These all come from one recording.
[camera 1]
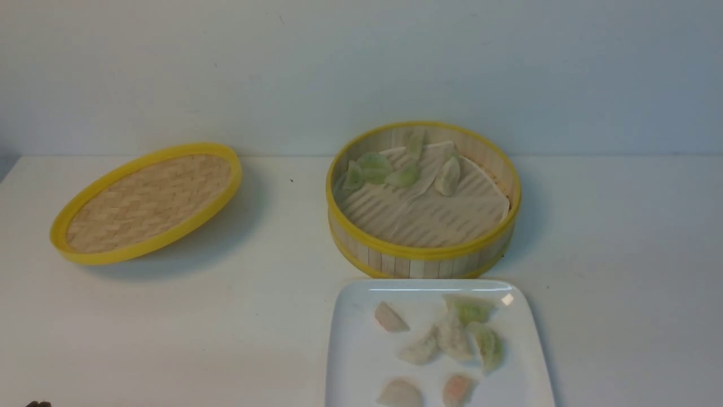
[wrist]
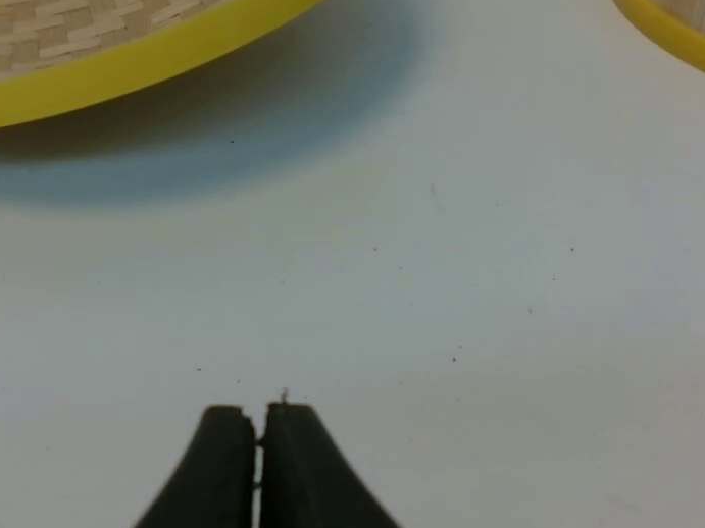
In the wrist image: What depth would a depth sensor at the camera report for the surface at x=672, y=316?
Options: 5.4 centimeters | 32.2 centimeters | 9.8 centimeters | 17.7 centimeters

32.2 centimeters

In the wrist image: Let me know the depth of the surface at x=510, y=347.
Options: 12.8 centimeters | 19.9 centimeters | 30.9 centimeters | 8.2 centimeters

30.9 centimeters

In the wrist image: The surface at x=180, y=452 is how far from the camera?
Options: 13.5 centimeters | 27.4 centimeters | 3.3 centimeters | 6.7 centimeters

27.4 centimeters

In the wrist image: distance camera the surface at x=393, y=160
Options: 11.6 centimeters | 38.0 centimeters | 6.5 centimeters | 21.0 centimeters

38.0 centimeters

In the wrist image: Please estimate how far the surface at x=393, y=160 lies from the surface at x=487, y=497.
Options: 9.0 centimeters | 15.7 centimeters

15.7 centimeters

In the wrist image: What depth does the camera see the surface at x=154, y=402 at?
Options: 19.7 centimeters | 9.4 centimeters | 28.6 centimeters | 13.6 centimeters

28.6 centimeters

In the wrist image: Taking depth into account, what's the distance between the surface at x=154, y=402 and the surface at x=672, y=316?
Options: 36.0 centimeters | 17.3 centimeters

17.3 centimeters

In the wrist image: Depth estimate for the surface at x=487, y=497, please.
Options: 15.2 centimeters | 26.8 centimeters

26.8 centimeters

